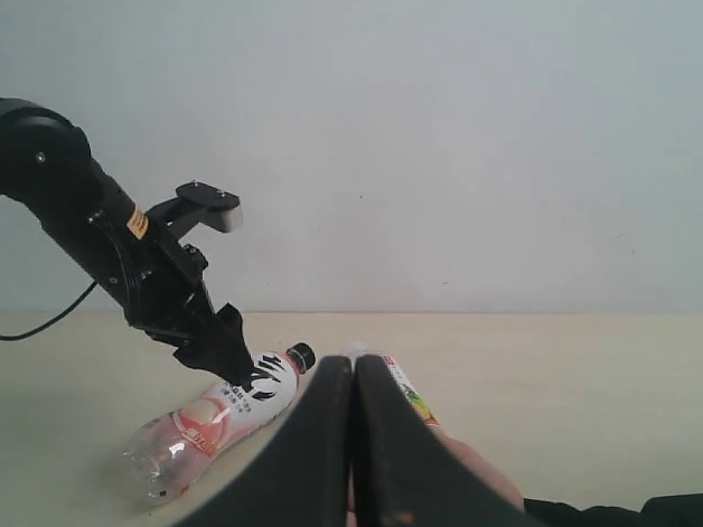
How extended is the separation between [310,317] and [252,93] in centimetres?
30.1

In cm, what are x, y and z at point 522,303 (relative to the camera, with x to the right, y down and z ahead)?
(21.0, 4.9, 68.3)

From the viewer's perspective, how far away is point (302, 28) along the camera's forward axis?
1.949 feet

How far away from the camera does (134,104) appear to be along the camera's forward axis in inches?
27.48

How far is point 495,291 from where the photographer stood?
0.684 meters

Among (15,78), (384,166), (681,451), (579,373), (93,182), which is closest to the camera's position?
(93,182)

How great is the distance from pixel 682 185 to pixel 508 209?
0.559 feet

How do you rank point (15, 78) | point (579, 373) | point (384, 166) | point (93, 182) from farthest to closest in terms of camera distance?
point (15, 78), point (384, 166), point (579, 373), point (93, 182)

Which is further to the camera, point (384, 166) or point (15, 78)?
point (15, 78)

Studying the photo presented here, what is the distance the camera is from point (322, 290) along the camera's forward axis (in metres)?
0.754

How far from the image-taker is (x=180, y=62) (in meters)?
0.652

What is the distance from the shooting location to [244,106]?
657mm

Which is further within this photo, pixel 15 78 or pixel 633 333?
pixel 15 78

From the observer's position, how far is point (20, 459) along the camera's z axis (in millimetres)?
582

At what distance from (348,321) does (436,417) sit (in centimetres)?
21.8

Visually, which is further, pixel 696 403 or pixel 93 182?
pixel 696 403

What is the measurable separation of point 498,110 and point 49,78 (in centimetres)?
56.8

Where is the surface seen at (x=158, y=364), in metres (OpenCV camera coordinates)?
(-0.245, 0.128, 0.708)

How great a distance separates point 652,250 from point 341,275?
364 millimetres

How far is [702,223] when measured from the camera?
577 mm

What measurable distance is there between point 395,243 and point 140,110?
36.6 centimetres

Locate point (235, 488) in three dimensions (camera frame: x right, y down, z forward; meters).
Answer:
(-0.015, 0.028, 0.071)

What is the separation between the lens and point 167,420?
19.30 inches
